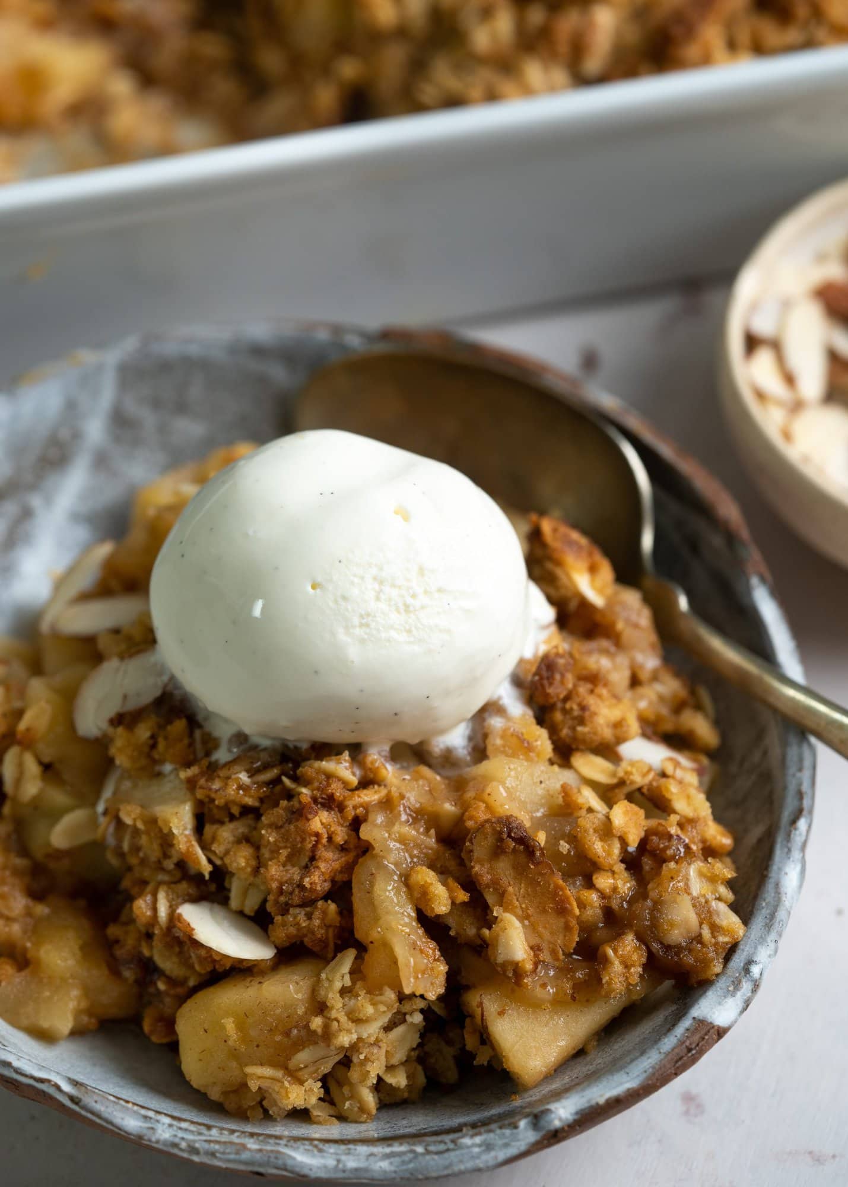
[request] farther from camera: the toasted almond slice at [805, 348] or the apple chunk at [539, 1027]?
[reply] The more distant is the toasted almond slice.
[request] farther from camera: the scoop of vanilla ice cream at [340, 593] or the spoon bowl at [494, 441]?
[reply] The more distant is the spoon bowl.
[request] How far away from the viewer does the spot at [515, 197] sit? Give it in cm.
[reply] I'd say 34.5 centimetres.
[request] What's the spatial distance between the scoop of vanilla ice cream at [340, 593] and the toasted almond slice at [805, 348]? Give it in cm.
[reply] Estimated: 12.6 centimetres.
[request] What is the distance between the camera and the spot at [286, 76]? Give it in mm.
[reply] The depth is 381 millimetres.
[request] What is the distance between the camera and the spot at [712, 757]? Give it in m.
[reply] I'd say 0.285 metres.
